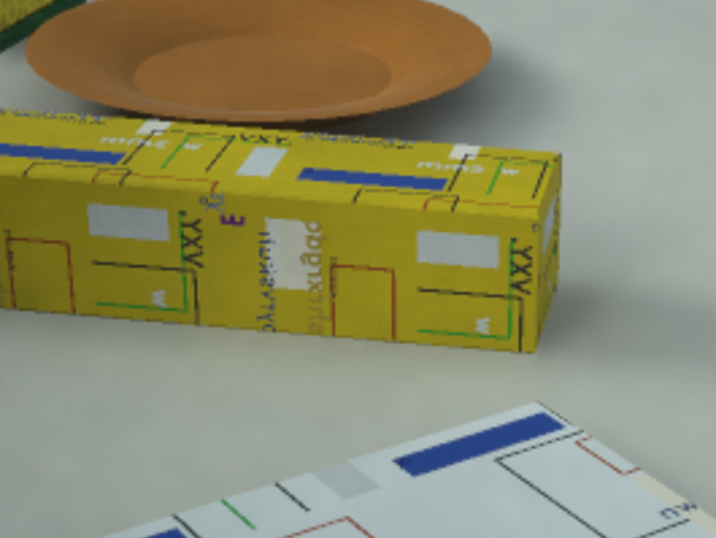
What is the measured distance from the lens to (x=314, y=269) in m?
0.49

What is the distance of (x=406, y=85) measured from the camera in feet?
2.09

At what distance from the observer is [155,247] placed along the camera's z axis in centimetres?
49.6

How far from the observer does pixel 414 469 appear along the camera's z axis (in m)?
0.41
